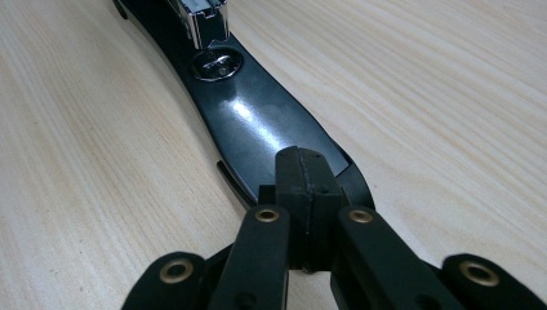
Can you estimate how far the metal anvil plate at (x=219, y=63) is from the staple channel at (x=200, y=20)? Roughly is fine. 0.03 meters
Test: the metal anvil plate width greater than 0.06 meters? no
